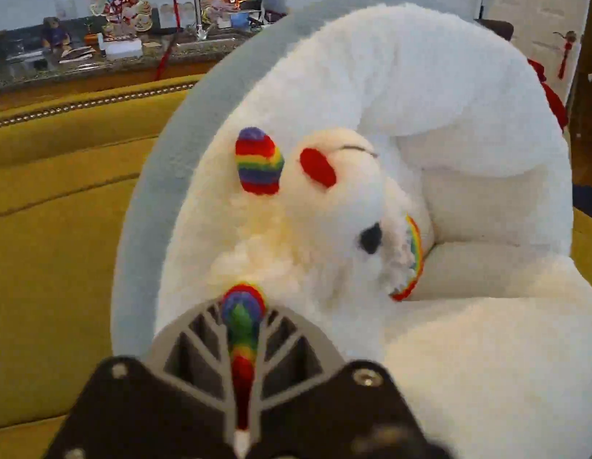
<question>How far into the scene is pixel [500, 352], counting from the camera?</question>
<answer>244 mm</answer>
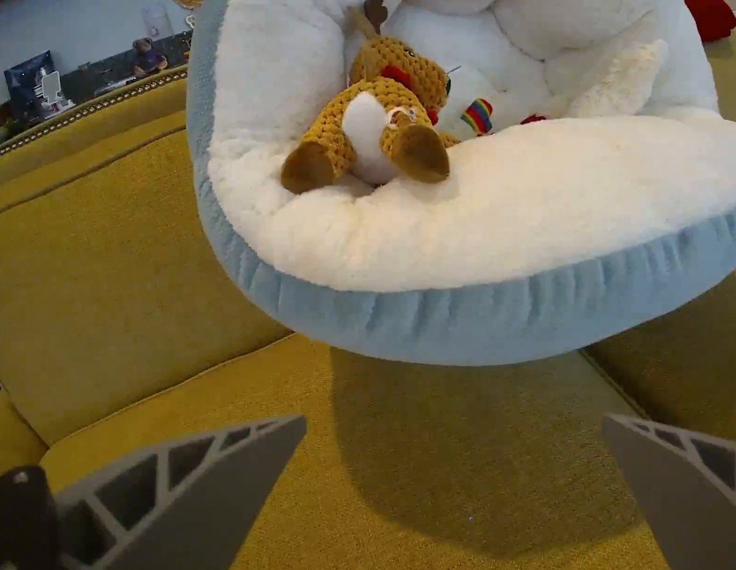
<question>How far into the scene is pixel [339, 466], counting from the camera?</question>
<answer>334 mm</answer>
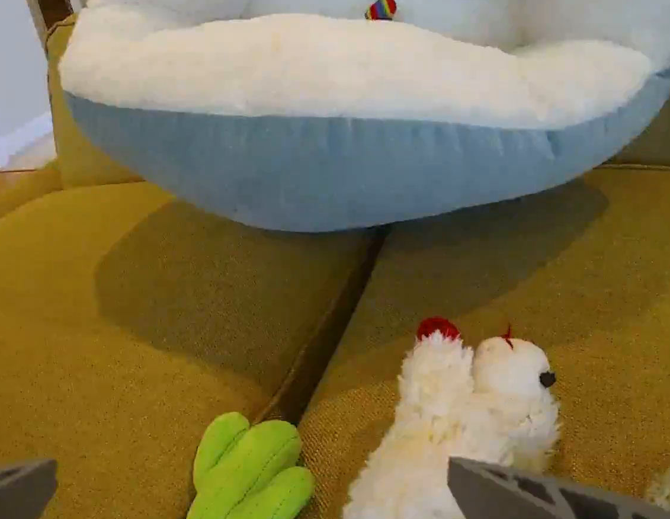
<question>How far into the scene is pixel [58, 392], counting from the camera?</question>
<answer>390 mm</answer>
